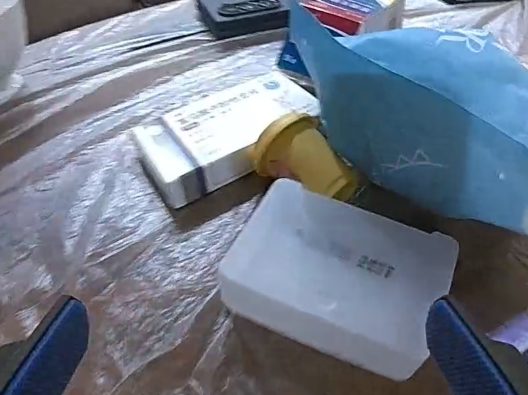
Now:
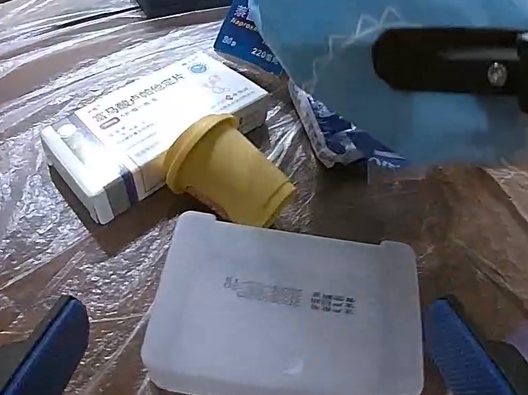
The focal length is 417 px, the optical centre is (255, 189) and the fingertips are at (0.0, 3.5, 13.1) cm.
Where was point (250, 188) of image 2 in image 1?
[323, 169]
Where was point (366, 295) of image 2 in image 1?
[405, 268]
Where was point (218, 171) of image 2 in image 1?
[298, 154]
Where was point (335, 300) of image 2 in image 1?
[379, 265]
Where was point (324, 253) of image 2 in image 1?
[375, 228]
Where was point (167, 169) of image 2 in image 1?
[254, 153]
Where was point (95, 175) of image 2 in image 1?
[178, 169]
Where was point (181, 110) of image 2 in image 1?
[252, 120]
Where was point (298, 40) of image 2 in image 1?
[343, 70]
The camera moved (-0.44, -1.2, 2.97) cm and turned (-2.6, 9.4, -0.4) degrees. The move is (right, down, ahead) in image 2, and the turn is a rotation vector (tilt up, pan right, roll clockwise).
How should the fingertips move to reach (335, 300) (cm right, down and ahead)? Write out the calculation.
Match in image 1: (379, 265)
Lens distortion: small
With the camera's turn undone = (379, 265) rotated by (2.6, -9.4, 0.4) degrees = (306, 244)
Parallax in y = 244 − 300 = -56 px
Pixels from centre = 244 − 189 = 55 px
Depth = (focal length × move down − pixels from centre × move ahead) ÷ parallax = (417 × (-1.2) − 55 × 2.97) ÷ (-56) = (-500.4 − 163.35) ÷ (-56) = -663.75 ÷ (-56) = 11.9 cm
Right of the camera ≈ 2.4 cm
Down from the camera ≈ 3.3 cm
From the fingertips = (right, down, depth) − fingertips = (2.4, 3.3, 11.9) − (0.0, 3.5, 13.1) = (2.4, -0.2, -1.2) cm
Is that point where the fingertips would close? maybe
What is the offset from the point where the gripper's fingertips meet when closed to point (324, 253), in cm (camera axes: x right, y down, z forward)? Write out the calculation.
Match in image 1: (375, 228)
Lens distortion: small
With the camera's turn undone = (375, 228) rotated by (2.6, -9.4, 0.4) degrees = (303, 209)
Parallax in y = 209 − 253 = -44 px
Pixels from centre = 209 − 189 = 20 px
Depth = (focal length × move down − pixels from centre × move ahead) ÷ parallax = (417 × (-1.2) − 20 × 2.97) ÷ (-44) = (-500.4 − 59.4) ÷ (-44) = -559.8 ÷ (-44) = 12.7 cm
Right of the camera = (x − centre x) × depth ÷ focal length = (324 − 255) × 12.7 ÷ 417 = 2.1 cm
Down from the camera = (y − centre y) × depth ÷ focal length = (253 − 189) × 12.7 ÷ 417 = 1.9 cm
From the fingertips = (right, down, depth) − fingertips = (2.1, 1.9, 12.7) − (0.0, 3.5, 13.1) = (2.1, -1.6, -0.4) cm
Is that point where the fingertips would close? maybe
